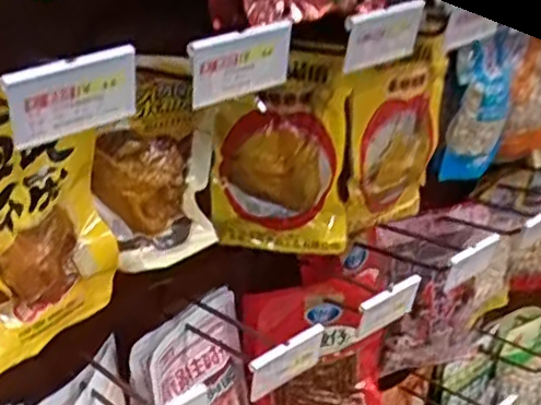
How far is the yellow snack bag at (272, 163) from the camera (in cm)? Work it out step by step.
Edge pixels: (296, 49), (296, 254)
Actual size ≈ 20.2 cm
Size in pixels = 254 - 49 = 205 px
Focal length ≈ 720 px
Distance = focal length × actual size / size in pixels = 720 × 20.2 / 205 = 70.9 cm
